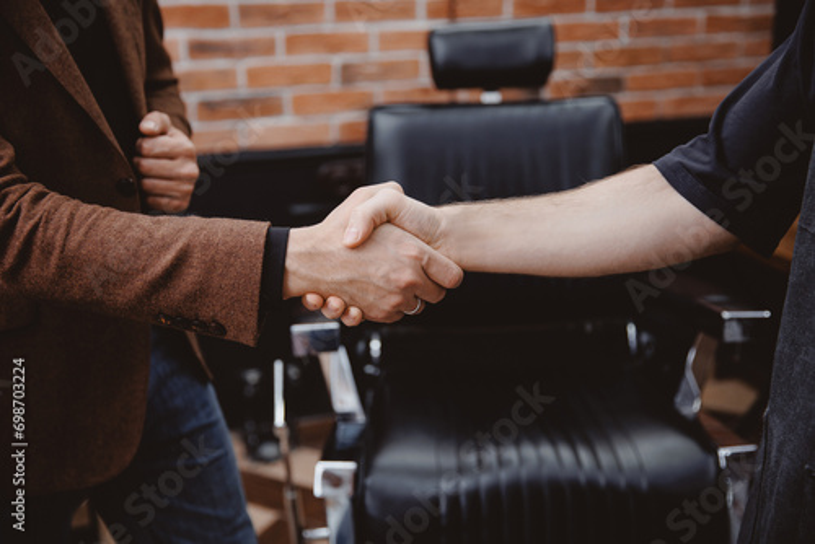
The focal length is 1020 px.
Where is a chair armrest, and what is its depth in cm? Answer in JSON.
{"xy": [709, 329], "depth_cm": 191.6}
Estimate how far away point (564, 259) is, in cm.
171.6
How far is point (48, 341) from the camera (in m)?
1.46
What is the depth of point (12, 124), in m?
1.39
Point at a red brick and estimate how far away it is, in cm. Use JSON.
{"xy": [232, 48], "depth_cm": 248.3}
